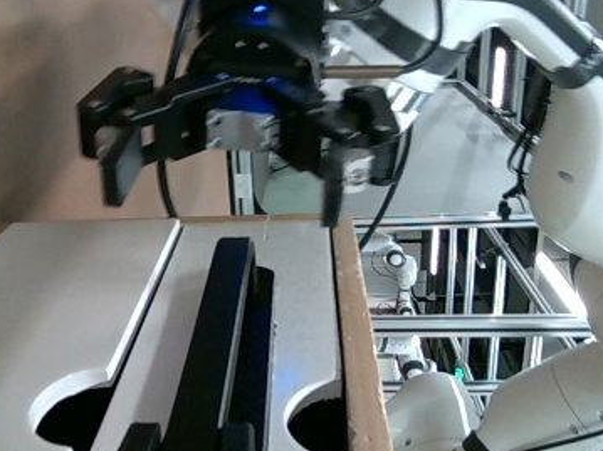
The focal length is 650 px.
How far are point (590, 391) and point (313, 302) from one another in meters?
0.53

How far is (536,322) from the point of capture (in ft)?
5.23

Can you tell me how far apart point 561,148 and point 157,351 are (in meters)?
0.42

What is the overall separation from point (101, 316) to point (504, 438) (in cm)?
60.9

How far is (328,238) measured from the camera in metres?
0.33

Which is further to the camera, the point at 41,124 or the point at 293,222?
the point at 41,124

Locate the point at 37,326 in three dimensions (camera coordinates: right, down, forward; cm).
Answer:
(-10.9, 4.2, 26.0)

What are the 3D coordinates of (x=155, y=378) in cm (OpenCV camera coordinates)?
(-5.2, 5.4, 22.7)

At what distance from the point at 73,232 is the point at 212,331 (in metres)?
0.19

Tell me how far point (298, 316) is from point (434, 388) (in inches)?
25.53

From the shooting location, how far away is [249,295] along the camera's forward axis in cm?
24.5

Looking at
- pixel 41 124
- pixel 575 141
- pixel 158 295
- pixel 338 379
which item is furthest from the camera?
pixel 575 141

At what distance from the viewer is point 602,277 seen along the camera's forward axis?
0.67 metres

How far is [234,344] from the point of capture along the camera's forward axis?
0.625 ft

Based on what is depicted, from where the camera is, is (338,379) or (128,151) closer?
(338,379)

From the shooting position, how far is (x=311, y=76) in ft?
1.07

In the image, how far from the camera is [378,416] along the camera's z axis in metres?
0.21

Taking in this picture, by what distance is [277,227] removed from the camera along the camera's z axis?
1.148ft

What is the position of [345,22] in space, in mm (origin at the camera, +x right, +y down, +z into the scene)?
(29, -139, 448)

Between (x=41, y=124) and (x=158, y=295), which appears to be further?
(x=41, y=124)

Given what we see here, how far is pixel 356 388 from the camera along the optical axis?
222 millimetres

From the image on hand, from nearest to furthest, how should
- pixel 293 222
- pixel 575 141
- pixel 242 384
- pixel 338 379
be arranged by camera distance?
1. pixel 242 384
2. pixel 338 379
3. pixel 293 222
4. pixel 575 141

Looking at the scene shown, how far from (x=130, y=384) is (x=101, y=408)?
0.043ft
